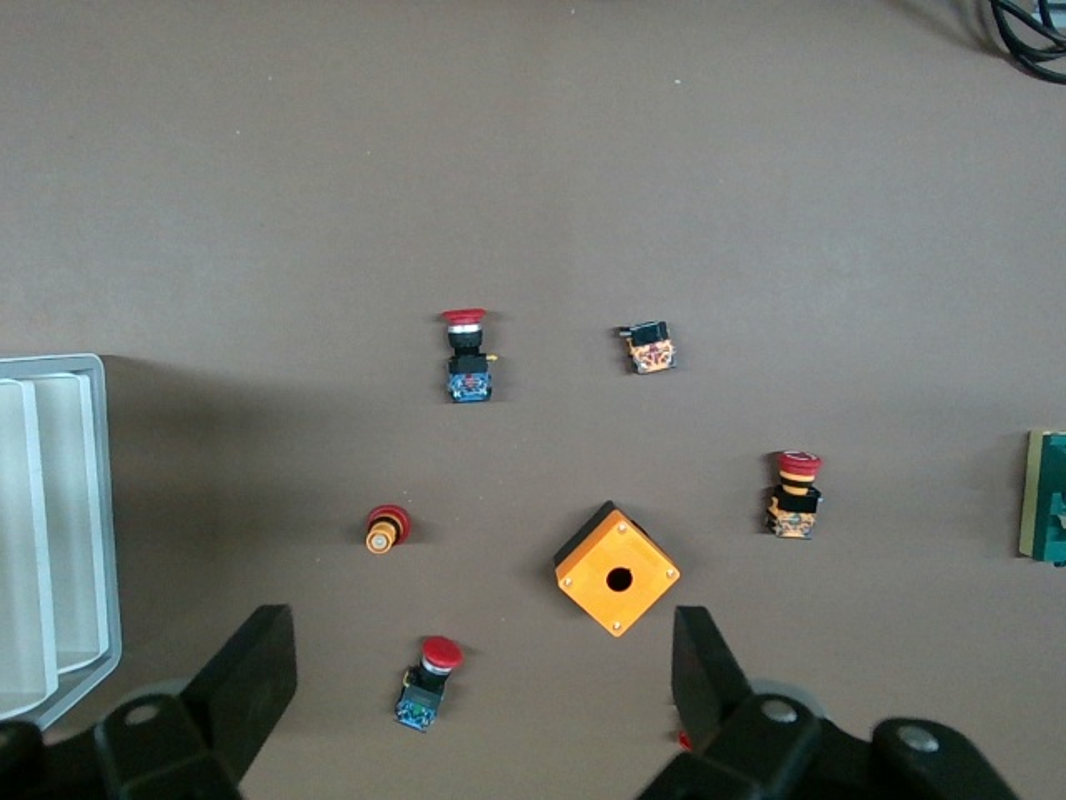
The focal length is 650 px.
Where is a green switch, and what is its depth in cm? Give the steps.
Position in the image: (1041, 542)
Endpoints: (1042, 430), (1042, 560)
Apparent size = 560 - 430 = 130 px
Real size ~ 12.1 cm
Distance = focal length * real size / apparent size = 650 * 12.1 / 130 = 60.5 cm
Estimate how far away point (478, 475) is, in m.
0.587
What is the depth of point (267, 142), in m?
0.543
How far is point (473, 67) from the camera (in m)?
0.543
